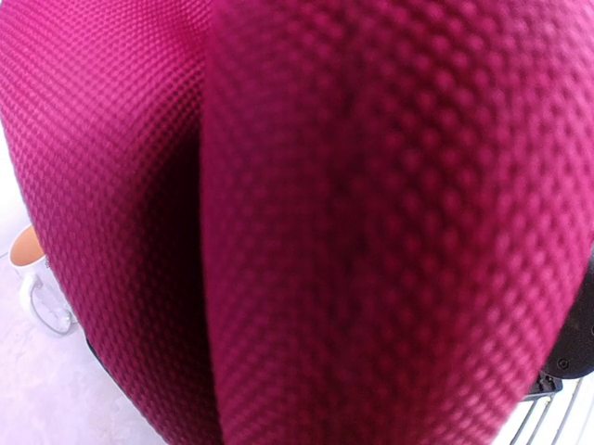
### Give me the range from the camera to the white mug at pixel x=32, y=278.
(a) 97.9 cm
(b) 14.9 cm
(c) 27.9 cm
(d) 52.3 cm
(c)

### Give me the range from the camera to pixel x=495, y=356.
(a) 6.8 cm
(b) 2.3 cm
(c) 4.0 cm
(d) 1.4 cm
(c)

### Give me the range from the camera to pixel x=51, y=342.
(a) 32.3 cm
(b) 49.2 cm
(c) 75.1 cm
(a)

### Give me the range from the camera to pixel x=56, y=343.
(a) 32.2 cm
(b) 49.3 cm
(a)

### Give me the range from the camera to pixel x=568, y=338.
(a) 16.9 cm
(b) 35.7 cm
(a)

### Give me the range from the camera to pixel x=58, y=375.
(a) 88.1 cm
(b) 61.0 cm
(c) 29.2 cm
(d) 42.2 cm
(c)

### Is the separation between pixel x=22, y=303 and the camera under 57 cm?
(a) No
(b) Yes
(b)

